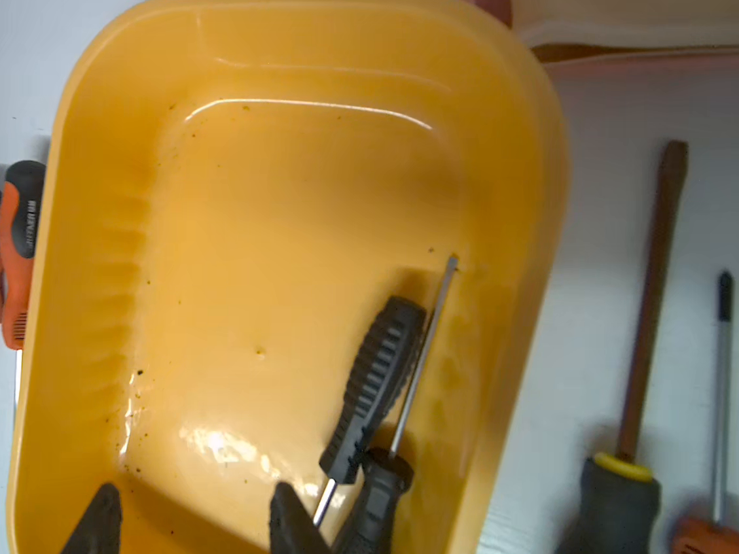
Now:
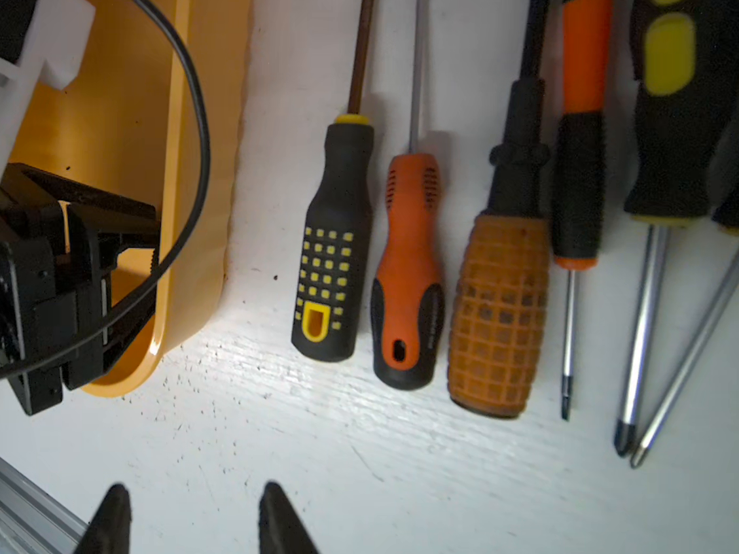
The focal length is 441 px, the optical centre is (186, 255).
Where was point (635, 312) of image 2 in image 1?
out of view
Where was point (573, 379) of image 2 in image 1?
out of view
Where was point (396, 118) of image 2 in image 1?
[673, 465]
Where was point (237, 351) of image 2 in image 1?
out of view
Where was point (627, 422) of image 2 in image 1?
out of view
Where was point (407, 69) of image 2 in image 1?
[693, 413]
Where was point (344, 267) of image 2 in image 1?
out of view
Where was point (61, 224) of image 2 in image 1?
moved
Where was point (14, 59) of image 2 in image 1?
moved
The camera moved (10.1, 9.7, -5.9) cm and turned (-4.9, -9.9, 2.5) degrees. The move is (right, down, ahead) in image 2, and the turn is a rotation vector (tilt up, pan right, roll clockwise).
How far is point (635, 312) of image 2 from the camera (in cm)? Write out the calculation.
In image 1: out of view, so can't triangulate
Depth ≈ 14.3 cm
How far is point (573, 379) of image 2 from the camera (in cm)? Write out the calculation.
In image 1: out of view, so can't triangulate
Depth ≈ 15.4 cm
